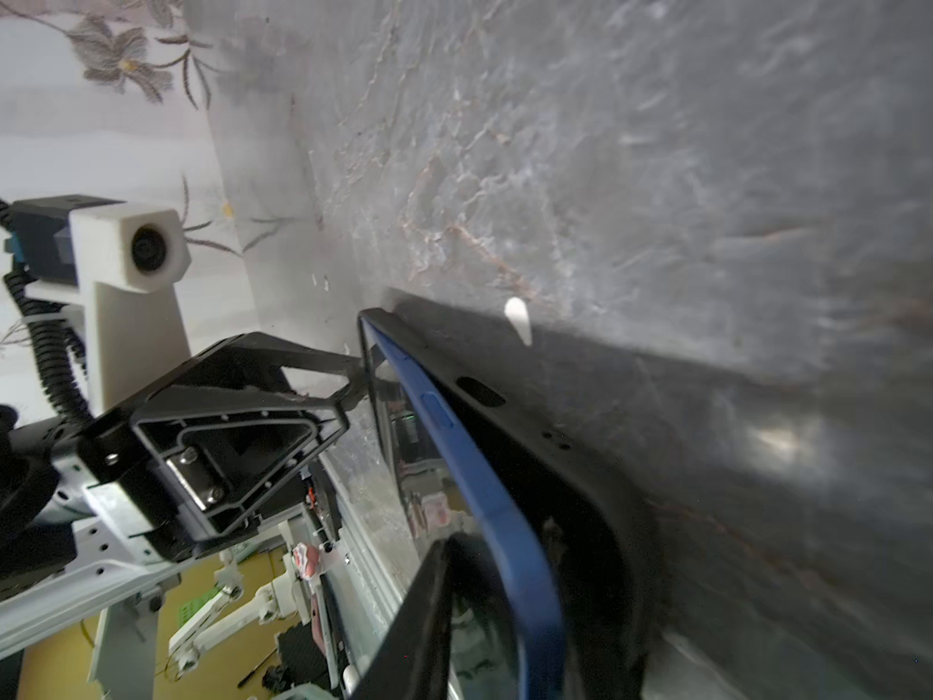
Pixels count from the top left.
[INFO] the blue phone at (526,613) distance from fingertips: 3.9 centimetres
